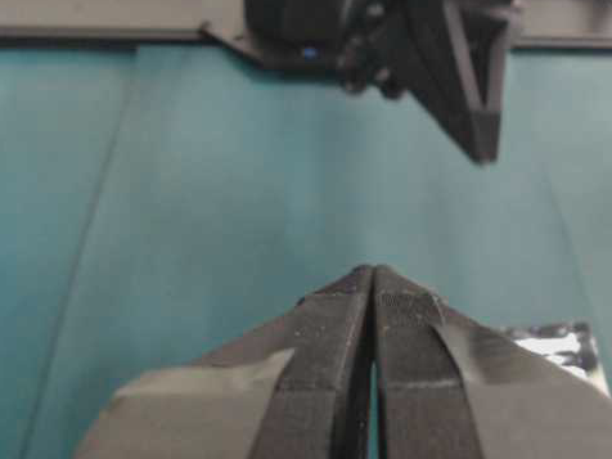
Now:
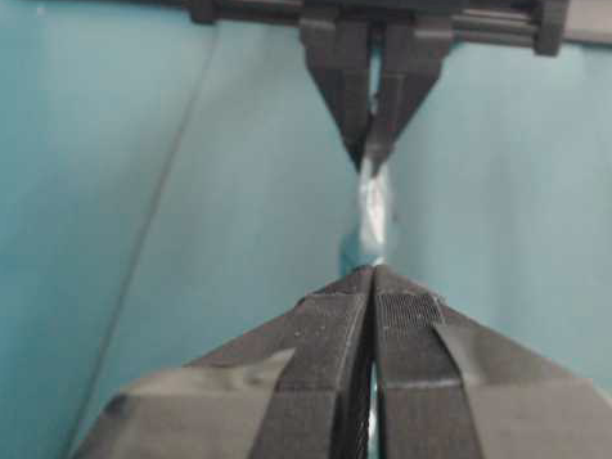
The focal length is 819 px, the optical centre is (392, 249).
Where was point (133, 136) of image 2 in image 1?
[46, 189]
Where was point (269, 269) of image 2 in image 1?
[197, 322]
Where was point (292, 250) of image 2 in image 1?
[221, 298]
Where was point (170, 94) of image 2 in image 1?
[84, 139]
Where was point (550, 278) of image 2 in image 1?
[494, 302]
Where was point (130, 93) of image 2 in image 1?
[42, 141]
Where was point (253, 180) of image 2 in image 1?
[177, 225]
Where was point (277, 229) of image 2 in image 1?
[204, 277]
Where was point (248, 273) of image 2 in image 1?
[176, 328]
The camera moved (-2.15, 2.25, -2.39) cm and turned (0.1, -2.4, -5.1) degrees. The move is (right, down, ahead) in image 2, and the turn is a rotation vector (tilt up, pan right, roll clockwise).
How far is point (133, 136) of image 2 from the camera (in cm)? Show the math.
Same point in image 1: (46, 189)
Lens distortion: small
With the camera's turn undone = (46, 189) rotated by (-0.1, 2.4, 5.1) degrees = (92, 163)
Parallax in x = 92 - 133 = -41 px
Pixels from centre = 92 - 392 = -300 px
Depth = (focal length * move right - pixels from centre * move ahead) / parallax = (819 * (-2.15) - (-300) * (-2.39)) / (-41) = (-1760.85 - 717) / (-41) = -2477.85 / (-41) = 60.4 cm
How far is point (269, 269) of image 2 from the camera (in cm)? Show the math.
Same point in image 1: (197, 322)
Lens distortion: small
With the camera's turn undone = (197, 322) rotated by (-0.1, 2.4, 5.1) degrees = (227, 307)
Parallax in x = 227 - 269 = -42 px
Pixels from centre = 227 - 392 = -165 px
Depth = (focal length * move right - pixels from centre * move ahead) / parallax = (819 * (-2.15) - (-165) * (-2.39)) / (-42) = (-1760.85 - 394.35) / (-42) = -2155.2 / (-42) = 51.3 cm
